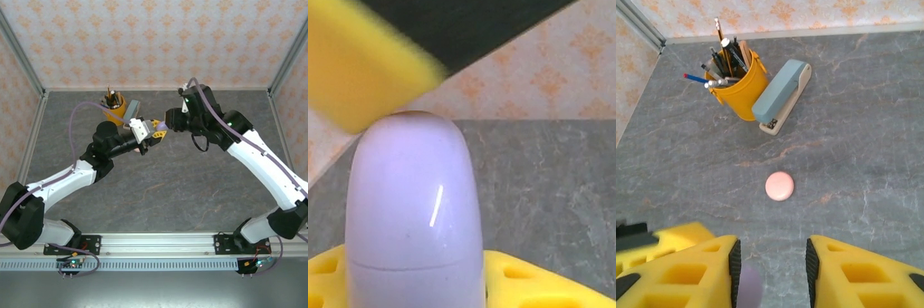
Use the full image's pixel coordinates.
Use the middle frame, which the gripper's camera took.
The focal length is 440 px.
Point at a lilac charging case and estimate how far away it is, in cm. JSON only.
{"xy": [414, 256], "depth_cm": 5.8}
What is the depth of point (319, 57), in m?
0.076
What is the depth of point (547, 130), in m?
0.649
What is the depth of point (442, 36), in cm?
6.1
